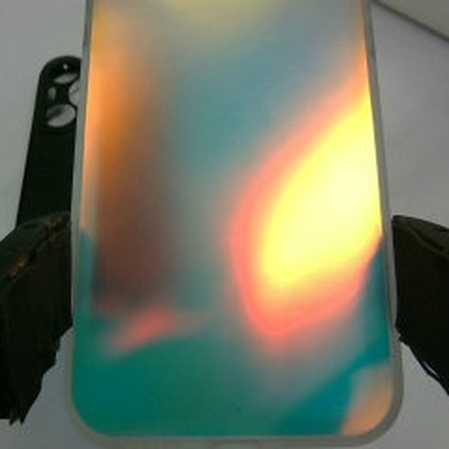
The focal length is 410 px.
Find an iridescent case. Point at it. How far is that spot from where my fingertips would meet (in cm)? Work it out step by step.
Where the fingertips would meet: at (225, 252), depth ≈ 11.4 cm
Iridescent case: at (236, 348), depth ≈ 8.2 cm
Ahead = object depth − fingertip depth = 8.2 − 11.4 = -3.2 cm
Right of the fingertips ≈ 0.0 cm
Down from the fingertips ≈ 1.7 cm
Straight-line distance = √(ahead² + right² + down²) = √((-3.2)² + 0.0² + 1.7²) = 3.6 cm
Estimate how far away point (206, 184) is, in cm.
8.9
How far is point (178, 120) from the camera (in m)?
0.092
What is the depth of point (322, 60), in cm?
9.4
